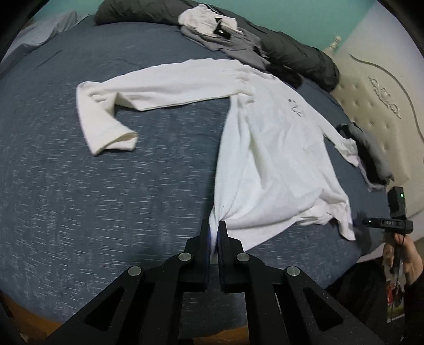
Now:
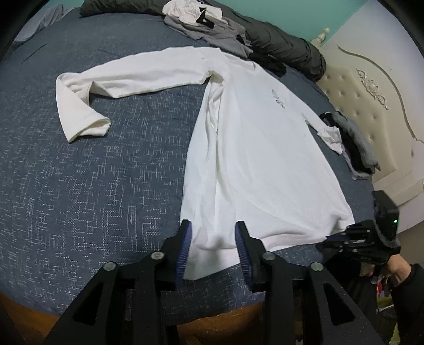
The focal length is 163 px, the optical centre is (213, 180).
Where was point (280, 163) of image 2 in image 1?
[302, 179]
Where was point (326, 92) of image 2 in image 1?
[341, 102]
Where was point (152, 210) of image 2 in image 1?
[185, 229]
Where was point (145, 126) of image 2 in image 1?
[173, 142]
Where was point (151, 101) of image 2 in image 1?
[177, 115]
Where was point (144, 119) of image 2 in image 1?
[171, 133]
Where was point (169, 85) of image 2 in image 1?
[195, 99]
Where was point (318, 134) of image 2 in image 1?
[336, 147]
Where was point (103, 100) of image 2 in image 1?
[127, 112]
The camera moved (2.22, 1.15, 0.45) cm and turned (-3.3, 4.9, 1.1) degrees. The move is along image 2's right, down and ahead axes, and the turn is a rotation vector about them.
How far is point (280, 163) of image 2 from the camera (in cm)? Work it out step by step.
Match in image 1: (302, 179)
Lens distortion: too large to triangulate
Depth by eye ≈ 30.3 cm
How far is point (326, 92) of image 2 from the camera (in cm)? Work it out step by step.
Match in image 1: (341, 102)
Lens distortion: too large to triangulate
Depth by eye ≈ 88.5 cm
